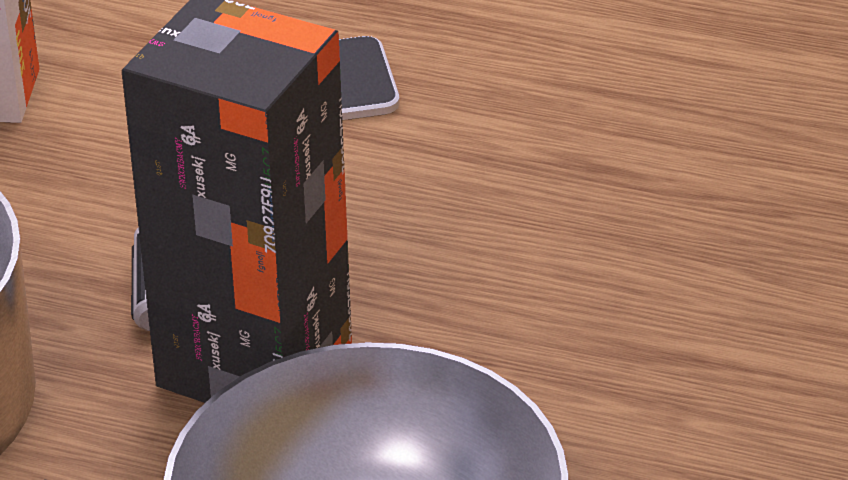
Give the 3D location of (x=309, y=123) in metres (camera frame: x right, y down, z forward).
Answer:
(-0.054, -0.055, 1.234)

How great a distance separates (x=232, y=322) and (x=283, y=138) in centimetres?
11.6

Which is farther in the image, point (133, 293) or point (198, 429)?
point (133, 293)

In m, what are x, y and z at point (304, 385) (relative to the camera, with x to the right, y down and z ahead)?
(-0.058, 0.071, 1.281)

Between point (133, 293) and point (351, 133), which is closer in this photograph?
point (133, 293)

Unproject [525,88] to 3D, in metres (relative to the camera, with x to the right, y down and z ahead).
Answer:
(0.059, -0.088, 1.533)

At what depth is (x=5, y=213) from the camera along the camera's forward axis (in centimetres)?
130.7

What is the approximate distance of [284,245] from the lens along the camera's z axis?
1.247m

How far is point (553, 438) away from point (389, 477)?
0.313 feet

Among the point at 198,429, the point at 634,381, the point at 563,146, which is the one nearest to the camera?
the point at 198,429

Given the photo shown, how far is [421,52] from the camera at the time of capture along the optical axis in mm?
1562

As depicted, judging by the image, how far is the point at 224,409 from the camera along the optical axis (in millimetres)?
1259

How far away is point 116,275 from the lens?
1410 millimetres

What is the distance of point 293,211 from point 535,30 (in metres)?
0.373

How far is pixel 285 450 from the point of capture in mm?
1277

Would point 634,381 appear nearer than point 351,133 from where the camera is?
Yes

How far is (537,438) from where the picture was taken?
124.2cm

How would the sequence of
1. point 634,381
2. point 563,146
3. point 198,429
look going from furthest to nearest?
point 563,146 > point 634,381 > point 198,429

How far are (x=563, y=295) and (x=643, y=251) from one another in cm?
5.7

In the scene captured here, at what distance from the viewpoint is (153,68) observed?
47.76 inches

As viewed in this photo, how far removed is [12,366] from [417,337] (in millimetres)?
213

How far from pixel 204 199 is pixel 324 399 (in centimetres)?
12.0

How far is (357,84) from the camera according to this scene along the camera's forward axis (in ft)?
5.003
